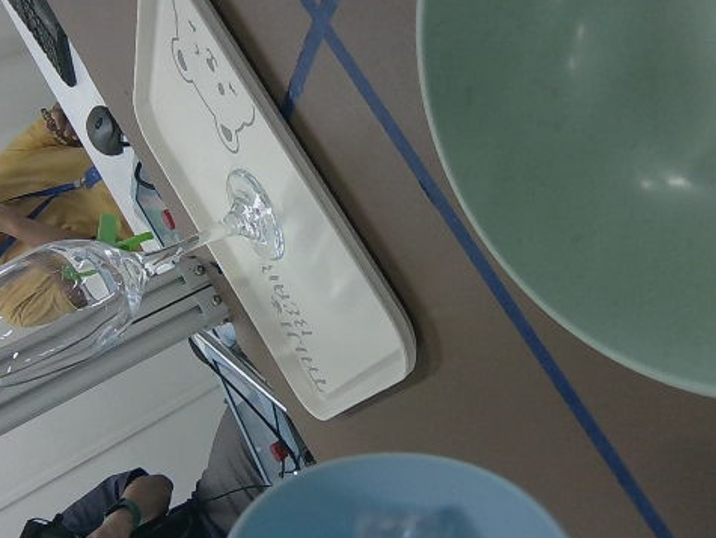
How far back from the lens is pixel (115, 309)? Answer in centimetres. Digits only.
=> 43.5
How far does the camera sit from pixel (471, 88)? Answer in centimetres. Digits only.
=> 19.6
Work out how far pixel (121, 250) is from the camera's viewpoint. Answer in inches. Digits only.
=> 17.5
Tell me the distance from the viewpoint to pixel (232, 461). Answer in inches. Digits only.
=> 55.6
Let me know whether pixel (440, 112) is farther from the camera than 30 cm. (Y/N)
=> N
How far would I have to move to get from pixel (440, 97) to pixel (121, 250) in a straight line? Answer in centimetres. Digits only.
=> 30.8
